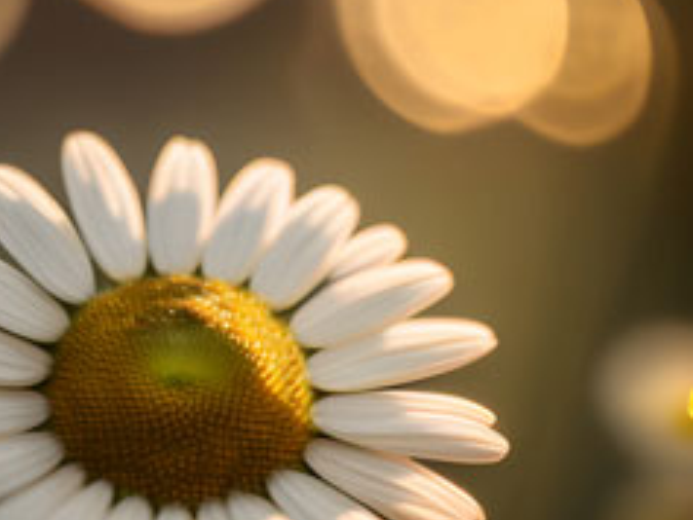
**What depth would a depth sensor at the camera report for the yellow disc floret at (179, 390), in mm?**
about 123 millimetres

**Can you tell how far pixel (51, 430) is from the camera, in mm?**
about 123 millimetres

**Could you estimate how far pixel (162, 474) is from the camera, in mm?**
about 120 millimetres

